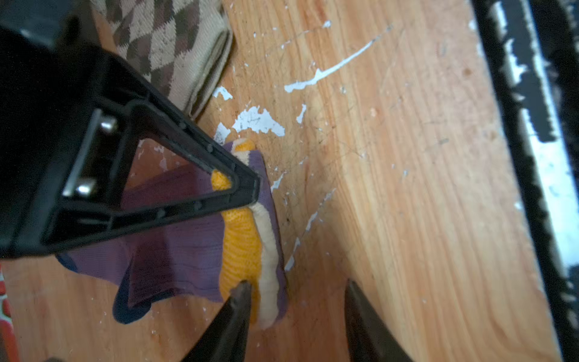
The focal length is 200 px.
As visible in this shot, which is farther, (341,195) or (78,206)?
(341,195)

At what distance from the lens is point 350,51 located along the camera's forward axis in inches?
4.08

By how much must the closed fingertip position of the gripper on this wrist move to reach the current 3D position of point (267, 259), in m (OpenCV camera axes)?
(-0.014, -0.007, 0.017)

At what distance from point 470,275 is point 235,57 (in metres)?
0.17

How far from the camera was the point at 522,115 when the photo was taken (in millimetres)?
82

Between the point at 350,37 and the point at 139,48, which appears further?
the point at 139,48

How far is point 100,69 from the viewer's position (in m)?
0.07

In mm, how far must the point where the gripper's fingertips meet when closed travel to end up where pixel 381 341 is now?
44

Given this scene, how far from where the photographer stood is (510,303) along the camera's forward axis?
0.09 metres

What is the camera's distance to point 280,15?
0.386 feet

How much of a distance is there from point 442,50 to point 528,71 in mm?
32

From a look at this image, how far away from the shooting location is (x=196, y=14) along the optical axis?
0.13 metres

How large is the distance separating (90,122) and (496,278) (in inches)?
6.55

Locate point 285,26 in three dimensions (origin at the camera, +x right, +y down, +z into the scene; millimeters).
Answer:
(-5, -80, 117)

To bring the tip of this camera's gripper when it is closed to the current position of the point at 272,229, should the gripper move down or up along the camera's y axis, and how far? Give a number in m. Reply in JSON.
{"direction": "up", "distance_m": 0.021}

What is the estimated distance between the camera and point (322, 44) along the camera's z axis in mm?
109

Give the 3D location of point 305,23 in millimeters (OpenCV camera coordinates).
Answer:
(6, -78, 112)

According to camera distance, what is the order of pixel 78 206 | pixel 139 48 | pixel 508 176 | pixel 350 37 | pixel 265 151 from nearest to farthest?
pixel 78 206, pixel 508 176, pixel 350 37, pixel 265 151, pixel 139 48

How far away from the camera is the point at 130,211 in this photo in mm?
73

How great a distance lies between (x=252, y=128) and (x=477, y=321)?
0.481ft

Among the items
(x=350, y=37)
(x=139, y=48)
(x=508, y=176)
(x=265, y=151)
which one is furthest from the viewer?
(x=139, y=48)

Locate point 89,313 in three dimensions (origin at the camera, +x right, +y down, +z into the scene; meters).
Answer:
(-0.246, 0.156, 0.243)

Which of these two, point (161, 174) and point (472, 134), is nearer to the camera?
point (472, 134)

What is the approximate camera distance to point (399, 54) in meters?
0.10

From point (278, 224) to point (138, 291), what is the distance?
0.13m

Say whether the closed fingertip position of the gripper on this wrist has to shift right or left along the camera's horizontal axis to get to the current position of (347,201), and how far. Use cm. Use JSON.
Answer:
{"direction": "right", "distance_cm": 3.0}

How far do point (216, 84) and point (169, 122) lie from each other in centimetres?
6.1
